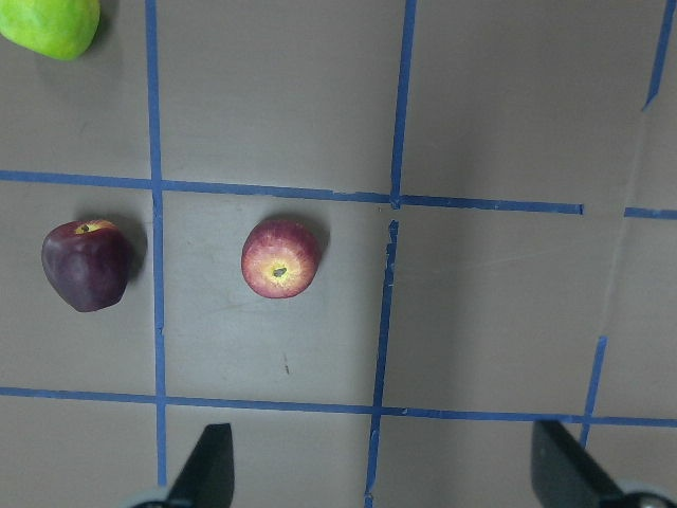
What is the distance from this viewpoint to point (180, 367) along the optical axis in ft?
1.764

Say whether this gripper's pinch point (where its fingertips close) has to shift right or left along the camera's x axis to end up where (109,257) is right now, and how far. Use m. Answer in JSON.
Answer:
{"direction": "left", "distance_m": 0.227}

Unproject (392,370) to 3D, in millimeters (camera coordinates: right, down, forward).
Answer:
(57, 127, 542)

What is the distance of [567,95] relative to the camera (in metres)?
0.476

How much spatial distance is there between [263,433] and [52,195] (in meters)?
0.338

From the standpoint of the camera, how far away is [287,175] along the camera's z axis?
491 millimetres

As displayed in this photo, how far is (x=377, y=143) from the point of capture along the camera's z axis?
1.591 ft

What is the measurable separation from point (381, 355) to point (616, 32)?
1.294 feet

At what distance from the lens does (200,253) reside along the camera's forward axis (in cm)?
50.9

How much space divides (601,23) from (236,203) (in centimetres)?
39.1

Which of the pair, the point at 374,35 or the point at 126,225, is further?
the point at 126,225

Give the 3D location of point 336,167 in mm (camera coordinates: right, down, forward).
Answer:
(-4, -88, 490)

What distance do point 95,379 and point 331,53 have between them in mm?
426

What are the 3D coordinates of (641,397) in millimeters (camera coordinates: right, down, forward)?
(340, 160, 553)

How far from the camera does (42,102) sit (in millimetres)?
472

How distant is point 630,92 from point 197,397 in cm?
54.8

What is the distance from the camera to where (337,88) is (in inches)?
18.59

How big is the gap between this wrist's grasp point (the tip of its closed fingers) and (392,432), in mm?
427

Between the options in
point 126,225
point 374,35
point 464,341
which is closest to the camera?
point 374,35

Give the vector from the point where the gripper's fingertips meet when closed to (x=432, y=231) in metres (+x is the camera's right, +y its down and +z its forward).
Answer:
(0.081, -0.083, 0.346)

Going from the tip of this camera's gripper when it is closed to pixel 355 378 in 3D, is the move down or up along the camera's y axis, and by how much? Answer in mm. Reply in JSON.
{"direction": "down", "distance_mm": 78}

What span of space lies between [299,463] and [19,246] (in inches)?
15.08

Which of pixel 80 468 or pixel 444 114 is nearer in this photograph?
pixel 444 114

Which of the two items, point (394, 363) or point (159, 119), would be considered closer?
point (159, 119)

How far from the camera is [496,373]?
544 mm

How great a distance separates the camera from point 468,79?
18.58 inches

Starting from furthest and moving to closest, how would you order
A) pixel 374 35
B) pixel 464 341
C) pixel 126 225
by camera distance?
pixel 464 341 > pixel 126 225 > pixel 374 35
